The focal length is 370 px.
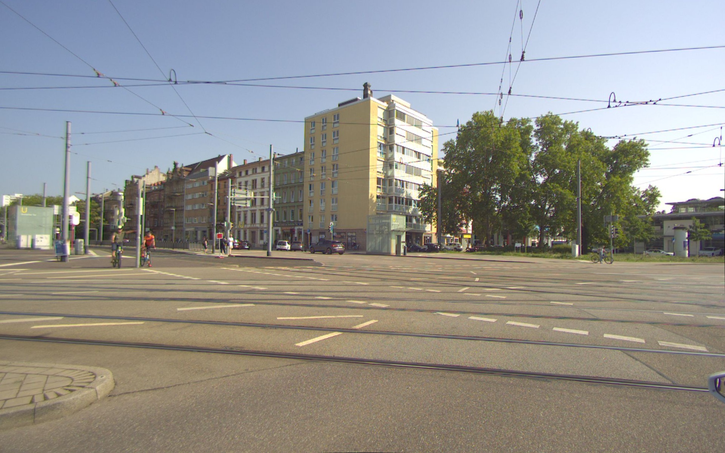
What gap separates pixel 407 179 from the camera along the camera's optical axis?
62.7 m

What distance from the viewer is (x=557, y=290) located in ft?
35.7

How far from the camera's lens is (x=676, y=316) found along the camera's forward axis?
7.28 meters

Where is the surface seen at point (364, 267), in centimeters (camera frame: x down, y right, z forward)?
(191, -5, 1956)

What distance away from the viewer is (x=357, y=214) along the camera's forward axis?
5793 centimetres

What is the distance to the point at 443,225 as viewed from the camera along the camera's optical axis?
165 ft

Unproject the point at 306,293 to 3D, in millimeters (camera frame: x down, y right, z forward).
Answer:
(1615, -1545, 9692)

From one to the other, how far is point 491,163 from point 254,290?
45518 mm

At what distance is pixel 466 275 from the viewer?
15.2 meters

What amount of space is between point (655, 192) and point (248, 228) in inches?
2799

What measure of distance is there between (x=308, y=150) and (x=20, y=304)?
200ft

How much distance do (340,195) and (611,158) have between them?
136 feet

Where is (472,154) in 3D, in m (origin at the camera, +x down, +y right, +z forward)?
(-10.22, 15.33, 53.34)

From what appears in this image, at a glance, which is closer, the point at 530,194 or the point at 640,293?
the point at 640,293

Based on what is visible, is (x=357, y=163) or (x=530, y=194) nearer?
(x=530, y=194)

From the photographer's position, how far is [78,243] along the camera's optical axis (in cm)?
2957

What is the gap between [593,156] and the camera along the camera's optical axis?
4942 cm

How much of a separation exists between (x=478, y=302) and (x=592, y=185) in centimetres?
4998

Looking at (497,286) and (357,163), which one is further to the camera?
(357,163)

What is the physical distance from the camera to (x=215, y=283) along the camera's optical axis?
11.2 m

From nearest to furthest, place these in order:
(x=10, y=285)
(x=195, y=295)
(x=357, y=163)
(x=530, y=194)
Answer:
(x=195, y=295) → (x=10, y=285) → (x=530, y=194) → (x=357, y=163)

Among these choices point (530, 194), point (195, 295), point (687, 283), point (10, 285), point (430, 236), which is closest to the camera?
point (195, 295)

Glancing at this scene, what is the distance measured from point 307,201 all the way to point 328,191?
5.82 meters
